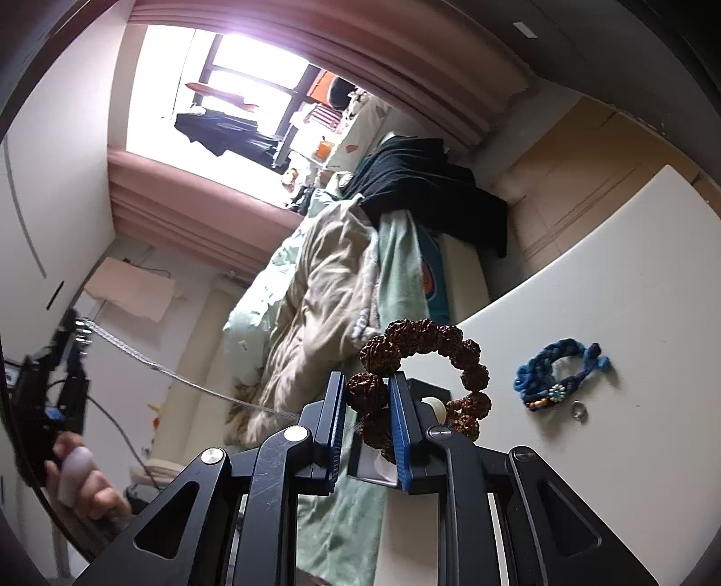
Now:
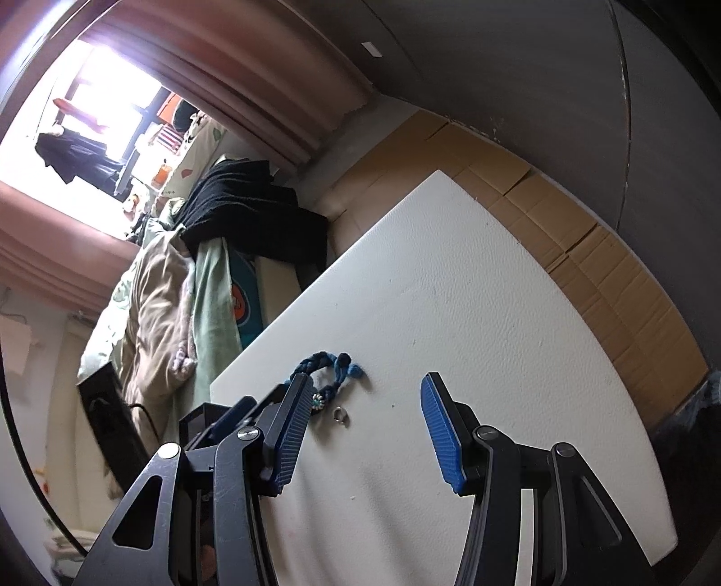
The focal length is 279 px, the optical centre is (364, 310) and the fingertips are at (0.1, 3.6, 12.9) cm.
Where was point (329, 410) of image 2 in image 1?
[565, 403]
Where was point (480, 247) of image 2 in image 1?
[717, 250]
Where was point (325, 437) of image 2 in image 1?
[554, 432]
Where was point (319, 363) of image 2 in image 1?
[565, 351]
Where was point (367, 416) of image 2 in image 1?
[610, 414]
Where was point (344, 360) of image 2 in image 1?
[595, 351]
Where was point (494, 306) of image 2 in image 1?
out of view
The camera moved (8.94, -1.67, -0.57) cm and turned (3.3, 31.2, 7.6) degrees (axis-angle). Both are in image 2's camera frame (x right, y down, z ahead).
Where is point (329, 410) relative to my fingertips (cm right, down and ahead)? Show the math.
In image 1: (565, 403)
Lens distortion: too large to triangulate
Depth by eye ≈ 22.8 cm
Right of the camera ≈ -3.1 cm
Down from the camera ≈ 8.6 cm
Offset = (right, down, depth) − fingertips = (-3.1, 8.6, 22.8) − (0.1, 3.6, 12.9) = (-3.2, 5.0, 9.9) cm
Between the fingers? no
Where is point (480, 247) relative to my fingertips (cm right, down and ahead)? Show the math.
In image 1: (717, 250)
Lens distortion: too large to triangulate
Depth by eye ≈ 18.4 cm
Right of the camera ≈ 8.3 cm
Down from the camera ≈ -4.5 cm
Offset = (right, down, depth) − fingertips = (8.3, -4.5, 18.4) − (0.1, 3.6, 12.9) = (8.2, -8.1, 5.5) cm
Between the fingers? no
